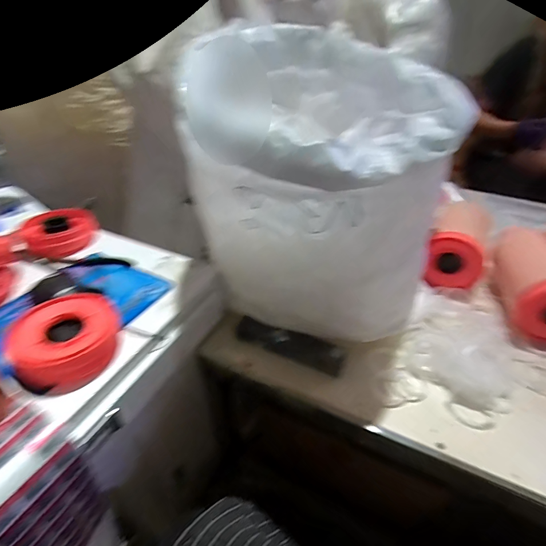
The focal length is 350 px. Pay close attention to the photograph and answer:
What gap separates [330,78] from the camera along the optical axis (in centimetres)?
57.1

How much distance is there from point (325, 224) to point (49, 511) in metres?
0.456

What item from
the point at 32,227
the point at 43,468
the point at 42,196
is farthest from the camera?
the point at 42,196

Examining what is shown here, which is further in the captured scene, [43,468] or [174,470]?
[174,470]

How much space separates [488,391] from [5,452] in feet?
2.159

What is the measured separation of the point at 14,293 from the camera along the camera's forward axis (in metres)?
0.582

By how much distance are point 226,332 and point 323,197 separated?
34.5 cm

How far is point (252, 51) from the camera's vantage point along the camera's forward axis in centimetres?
51.9

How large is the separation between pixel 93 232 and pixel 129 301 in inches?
9.30

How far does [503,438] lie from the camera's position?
524 mm

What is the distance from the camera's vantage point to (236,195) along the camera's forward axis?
1.414 ft

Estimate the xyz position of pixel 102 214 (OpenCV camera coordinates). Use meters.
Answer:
(-0.579, -0.198, 1.202)

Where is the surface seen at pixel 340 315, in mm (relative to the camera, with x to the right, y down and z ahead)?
(109, 68, 572)

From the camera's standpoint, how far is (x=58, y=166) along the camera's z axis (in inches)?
50.44

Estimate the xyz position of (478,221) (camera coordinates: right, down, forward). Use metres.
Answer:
(0.487, -0.123, 0.837)

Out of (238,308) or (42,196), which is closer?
(238,308)

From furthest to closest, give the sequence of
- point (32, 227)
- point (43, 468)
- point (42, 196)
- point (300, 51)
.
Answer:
point (42, 196), point (32, 227), point (300, 51), point (43, 468)

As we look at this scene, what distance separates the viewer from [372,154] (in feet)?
1.142

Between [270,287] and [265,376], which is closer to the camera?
[270,287]

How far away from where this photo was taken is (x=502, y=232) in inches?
33.81

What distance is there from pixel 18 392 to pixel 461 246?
0.786 m

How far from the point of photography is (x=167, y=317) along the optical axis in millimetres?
542

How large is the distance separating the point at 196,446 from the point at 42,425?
1.431 ft
